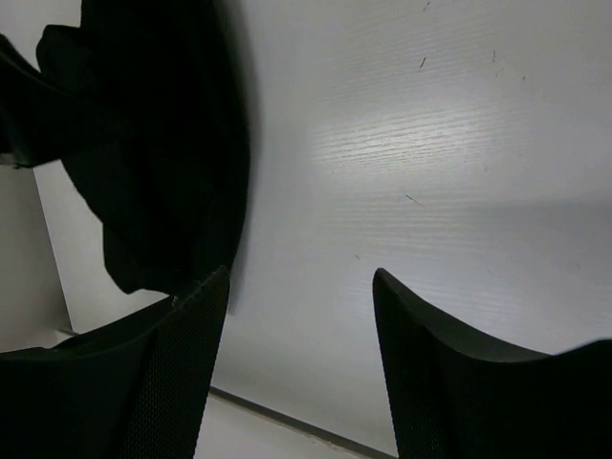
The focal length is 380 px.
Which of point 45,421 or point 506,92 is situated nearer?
point 45,421

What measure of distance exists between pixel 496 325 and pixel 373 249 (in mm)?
109

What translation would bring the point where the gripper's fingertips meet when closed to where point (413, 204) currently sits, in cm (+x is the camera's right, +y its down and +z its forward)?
(8.2, -3.6, 14.0)

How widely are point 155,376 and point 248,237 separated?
1.063 feet

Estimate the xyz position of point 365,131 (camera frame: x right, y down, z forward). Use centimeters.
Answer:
(4.1, -7.6, 29.9)

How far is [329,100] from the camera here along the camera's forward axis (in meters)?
0.312

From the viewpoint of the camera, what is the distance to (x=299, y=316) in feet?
1.259

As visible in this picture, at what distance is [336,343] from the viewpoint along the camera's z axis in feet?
1.194

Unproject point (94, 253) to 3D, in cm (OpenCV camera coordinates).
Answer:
(-37.1, 4.6, 62.7)

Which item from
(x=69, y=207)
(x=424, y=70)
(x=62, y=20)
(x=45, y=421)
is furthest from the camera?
(x=69, y=207)

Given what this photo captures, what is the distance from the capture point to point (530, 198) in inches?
9.55

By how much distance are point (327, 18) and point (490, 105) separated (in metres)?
0.146

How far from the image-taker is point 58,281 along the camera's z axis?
79.0 centimetres

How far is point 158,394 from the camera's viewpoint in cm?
8.3

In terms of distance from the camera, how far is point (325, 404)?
0.389 m

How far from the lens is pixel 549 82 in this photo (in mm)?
224

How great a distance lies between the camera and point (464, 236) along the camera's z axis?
0.892 ft

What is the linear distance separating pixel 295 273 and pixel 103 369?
1.028 feet

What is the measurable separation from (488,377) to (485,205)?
0.233 metres

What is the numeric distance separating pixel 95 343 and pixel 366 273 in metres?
0.268

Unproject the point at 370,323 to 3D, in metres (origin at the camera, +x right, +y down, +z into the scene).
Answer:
(0.050, 0.087, 0.335)

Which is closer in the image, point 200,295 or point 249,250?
point 200,295

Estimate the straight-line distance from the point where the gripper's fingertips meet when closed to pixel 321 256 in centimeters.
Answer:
20.2

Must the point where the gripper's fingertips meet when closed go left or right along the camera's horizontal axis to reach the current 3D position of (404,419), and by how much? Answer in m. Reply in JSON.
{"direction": "right", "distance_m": 0.029}

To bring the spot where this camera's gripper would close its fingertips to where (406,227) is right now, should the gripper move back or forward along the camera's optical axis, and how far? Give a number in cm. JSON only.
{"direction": "forward", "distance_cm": 14.7}

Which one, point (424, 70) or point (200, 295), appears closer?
point (200, 295)

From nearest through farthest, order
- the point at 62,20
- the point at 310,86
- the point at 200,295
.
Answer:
the point at 200,295 < the point at 310,86 < the point at 62,20
